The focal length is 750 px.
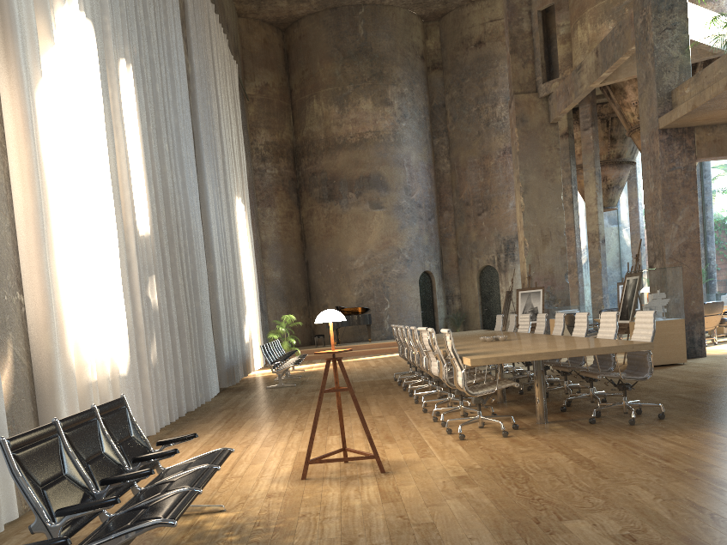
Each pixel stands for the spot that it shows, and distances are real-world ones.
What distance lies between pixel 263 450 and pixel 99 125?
371cm

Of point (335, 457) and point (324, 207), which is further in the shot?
point (324, 207)

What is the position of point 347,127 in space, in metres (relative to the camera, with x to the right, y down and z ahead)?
(-0.55, -4.84, 26.46)

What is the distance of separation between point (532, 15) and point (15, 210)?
16965mm

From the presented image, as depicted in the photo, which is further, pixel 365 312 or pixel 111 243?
pixel 365 312

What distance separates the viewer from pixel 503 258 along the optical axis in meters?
26.6

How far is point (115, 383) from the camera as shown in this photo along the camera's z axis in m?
7.25

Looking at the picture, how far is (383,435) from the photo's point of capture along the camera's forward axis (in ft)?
24.4

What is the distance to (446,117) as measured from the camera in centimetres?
2851

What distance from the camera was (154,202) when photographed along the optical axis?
9.90 m

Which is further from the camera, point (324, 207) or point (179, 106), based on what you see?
point (324, 207)

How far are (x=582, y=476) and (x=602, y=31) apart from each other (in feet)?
46.3

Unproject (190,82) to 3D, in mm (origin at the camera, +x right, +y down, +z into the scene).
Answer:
(-3315, -3580, 15049)

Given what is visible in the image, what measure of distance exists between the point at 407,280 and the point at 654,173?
45.1 feet

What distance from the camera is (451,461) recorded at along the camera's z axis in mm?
5846

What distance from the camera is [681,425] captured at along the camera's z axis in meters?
6.56

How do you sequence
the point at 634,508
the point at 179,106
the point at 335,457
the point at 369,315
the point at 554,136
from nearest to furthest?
the point at 634,508, the point at 335,457, the point at 179,106, the point at 554,136, the point at 369,315

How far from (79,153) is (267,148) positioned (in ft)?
65.8

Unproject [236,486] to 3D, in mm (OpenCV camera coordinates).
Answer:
(-974, 1627, 5610)

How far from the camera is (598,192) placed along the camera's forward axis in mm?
19120

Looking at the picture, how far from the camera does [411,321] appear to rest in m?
26.3

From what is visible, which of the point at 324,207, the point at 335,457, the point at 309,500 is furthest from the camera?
the point at 324,207

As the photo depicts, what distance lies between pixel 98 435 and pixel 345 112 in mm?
23192
